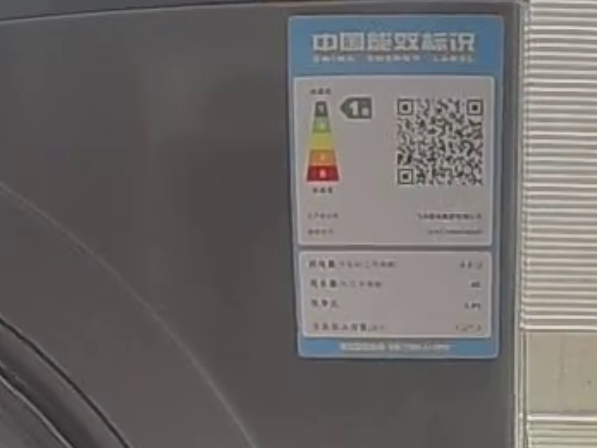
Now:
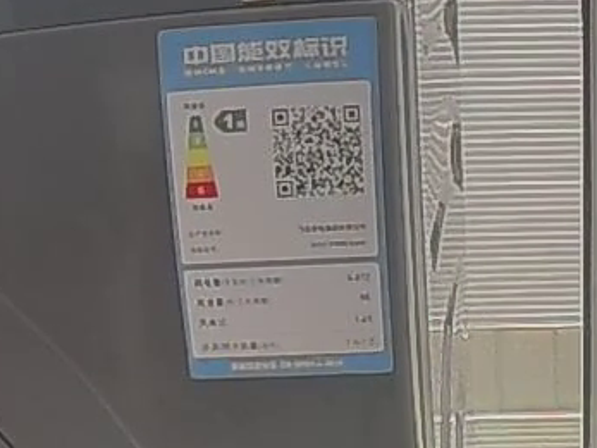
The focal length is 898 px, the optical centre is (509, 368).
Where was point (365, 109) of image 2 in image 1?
[488, 104]
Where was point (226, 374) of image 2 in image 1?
[333, 354]
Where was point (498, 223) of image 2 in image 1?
[537, 222]
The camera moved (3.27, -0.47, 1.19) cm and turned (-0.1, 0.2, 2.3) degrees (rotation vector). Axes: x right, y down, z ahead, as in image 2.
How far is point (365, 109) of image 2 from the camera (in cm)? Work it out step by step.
Match in image 1: (488, 104)
Lens distortion: too large to triangulate
Estimated depth: about 26.4 cm
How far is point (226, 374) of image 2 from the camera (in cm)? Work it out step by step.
Match in image 1: (333, 354)
Lens distortion: too large to triangulate
Estimated depth: about 28.9 cm
